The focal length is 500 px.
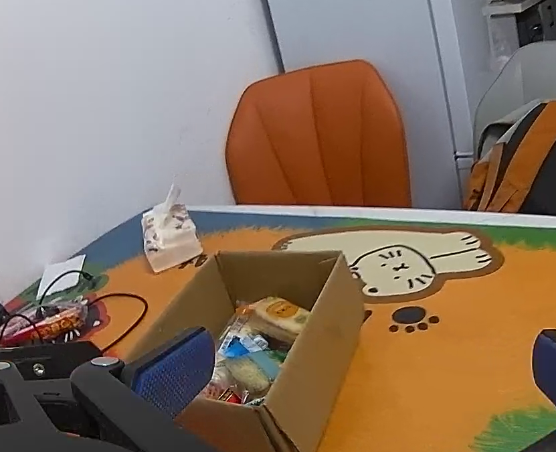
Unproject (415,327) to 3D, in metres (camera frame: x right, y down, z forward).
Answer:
(0.138, 0.105, 0.493)

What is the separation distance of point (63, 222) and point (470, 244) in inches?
30.69

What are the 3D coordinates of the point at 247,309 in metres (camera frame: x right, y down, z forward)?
(-0.033, 0.084, 0.507)

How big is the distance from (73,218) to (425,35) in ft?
3.023

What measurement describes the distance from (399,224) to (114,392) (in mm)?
646

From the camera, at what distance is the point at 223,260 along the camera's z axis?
0.538 metres

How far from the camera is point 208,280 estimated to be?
527 millimetres

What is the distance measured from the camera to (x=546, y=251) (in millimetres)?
532

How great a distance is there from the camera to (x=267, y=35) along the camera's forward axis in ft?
4.572

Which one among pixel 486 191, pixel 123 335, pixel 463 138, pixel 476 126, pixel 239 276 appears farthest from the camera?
pixel 463 138

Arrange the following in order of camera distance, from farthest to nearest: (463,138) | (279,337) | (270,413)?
1. (463,138)
2. (279,337)
3. (270,413)

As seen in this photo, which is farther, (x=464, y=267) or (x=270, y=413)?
(x=464, y=267)

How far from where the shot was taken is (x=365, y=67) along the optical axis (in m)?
1.218

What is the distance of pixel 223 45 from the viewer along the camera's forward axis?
126.6 cm

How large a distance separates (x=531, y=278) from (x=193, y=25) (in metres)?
1.015

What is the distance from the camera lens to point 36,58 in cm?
87.9

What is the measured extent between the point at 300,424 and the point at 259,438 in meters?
0.036

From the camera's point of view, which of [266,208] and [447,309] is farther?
[266,208]

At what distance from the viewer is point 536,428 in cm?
33.2

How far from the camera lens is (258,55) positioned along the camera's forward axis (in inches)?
54.07

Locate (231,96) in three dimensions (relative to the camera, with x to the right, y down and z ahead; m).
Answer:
(-0.131, -0.344, 1.309)

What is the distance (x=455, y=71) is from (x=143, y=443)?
1243 mm

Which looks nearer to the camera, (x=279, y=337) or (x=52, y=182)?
(x=279, y=337)
